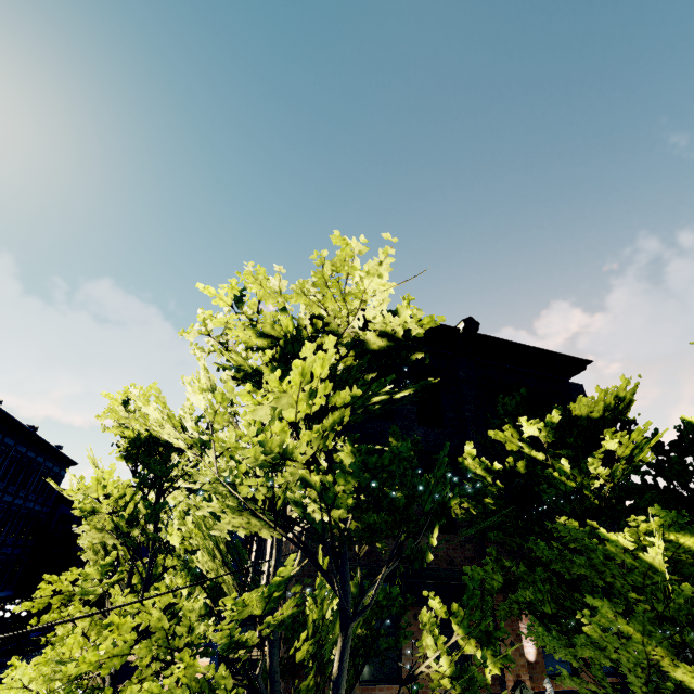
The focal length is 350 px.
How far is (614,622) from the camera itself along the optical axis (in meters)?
5.42

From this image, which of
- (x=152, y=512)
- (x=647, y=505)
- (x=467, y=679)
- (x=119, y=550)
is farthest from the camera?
(x=119, y=550)

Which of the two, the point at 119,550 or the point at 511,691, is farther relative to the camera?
the point at 119,550

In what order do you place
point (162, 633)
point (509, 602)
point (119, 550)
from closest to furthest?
point (162, 633) → point (509, 602) → point (119, 550)

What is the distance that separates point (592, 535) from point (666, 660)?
1.70 meters

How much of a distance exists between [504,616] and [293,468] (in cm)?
634

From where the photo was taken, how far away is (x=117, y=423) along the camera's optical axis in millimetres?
12141

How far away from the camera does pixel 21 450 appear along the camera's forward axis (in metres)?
24.2

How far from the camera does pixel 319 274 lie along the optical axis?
184 inches

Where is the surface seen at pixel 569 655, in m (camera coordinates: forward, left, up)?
(5.95, -3.82, -5.29)

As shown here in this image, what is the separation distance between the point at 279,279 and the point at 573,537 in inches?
266

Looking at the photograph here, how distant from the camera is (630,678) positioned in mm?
5465

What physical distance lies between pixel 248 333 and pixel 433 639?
5.20 meters

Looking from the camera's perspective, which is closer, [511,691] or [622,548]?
[622,548]

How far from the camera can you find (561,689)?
8523 millimetres

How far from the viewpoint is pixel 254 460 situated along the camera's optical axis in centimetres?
315

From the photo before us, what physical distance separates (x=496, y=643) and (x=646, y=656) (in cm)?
265

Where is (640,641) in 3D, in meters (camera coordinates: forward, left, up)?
(5.27, -4.45, -4.47)

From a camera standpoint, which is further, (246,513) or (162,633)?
(162,633)

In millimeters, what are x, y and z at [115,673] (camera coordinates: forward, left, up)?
(8250, 5504, -7773)

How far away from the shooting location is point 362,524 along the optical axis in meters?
3.98

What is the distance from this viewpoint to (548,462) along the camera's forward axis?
7.20 meters

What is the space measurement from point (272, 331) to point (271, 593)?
11.1 ft
